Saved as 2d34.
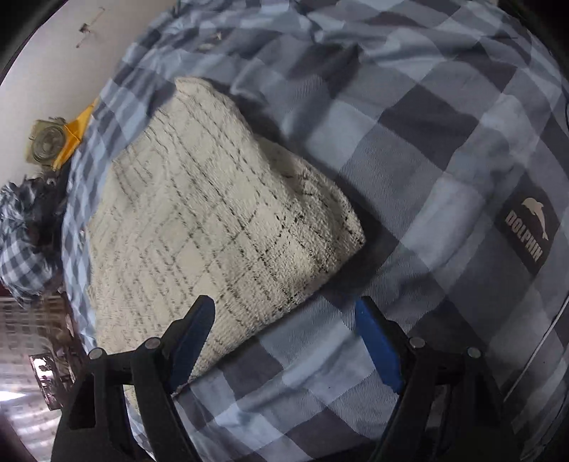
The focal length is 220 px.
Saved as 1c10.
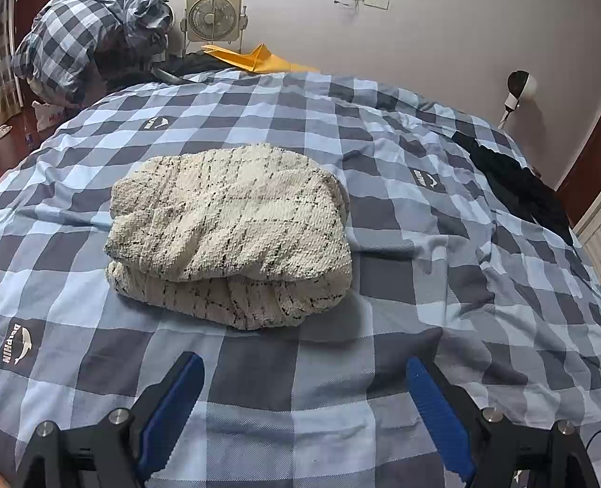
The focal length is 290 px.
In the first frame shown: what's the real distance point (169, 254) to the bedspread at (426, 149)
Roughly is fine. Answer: They're about 232 millimeters apart.
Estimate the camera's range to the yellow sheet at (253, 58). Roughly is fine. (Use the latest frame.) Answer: Around 844 millimeters.
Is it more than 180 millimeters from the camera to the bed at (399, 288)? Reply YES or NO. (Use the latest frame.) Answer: YES
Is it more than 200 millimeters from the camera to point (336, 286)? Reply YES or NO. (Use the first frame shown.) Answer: NO
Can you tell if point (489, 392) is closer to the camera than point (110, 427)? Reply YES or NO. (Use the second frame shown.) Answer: NO
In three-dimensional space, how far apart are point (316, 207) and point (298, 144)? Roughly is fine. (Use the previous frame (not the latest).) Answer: Best guess: 60 millimeters.
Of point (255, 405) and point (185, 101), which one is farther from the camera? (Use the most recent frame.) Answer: Point (185, 101), it's more distant.
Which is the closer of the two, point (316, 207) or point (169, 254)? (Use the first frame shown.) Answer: That would be point (316, 207).
